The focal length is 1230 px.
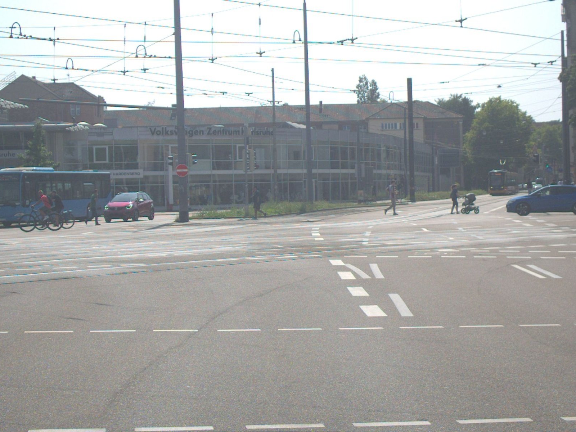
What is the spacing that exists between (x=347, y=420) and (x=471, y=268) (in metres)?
15.5

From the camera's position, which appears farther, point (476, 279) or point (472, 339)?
point (476, 279)

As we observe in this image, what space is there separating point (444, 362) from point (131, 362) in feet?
9.36

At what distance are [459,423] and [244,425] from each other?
1444 millimetres

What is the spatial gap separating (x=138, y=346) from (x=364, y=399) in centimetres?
385

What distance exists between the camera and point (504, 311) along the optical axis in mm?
16192

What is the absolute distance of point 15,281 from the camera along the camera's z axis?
2091 centimetres

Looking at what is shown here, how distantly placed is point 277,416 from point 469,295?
406 inches

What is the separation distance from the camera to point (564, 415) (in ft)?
28.5

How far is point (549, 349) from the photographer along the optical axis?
12.3 m

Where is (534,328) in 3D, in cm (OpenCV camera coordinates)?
(280, 127, 1406)

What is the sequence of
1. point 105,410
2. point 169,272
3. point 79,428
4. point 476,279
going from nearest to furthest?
1. point 79,428
2. point 105,410
3. point 476,279
4. point 169,272

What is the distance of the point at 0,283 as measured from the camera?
2051 cm

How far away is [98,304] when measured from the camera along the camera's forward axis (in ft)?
56.4

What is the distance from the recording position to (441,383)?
32.7ft

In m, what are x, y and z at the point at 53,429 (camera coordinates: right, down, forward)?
(-1.54, 1.39, 8.05)

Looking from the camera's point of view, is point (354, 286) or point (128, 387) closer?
point (128, 387)

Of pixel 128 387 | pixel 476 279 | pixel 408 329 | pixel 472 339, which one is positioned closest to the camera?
pixel 128 387

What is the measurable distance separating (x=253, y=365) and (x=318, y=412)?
2.35m

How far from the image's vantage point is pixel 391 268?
77.1 feet

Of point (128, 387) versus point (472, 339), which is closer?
point (128, 387)

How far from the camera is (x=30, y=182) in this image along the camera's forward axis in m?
63.2

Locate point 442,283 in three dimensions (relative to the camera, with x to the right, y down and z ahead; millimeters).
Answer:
(2560, 1106, 20538)
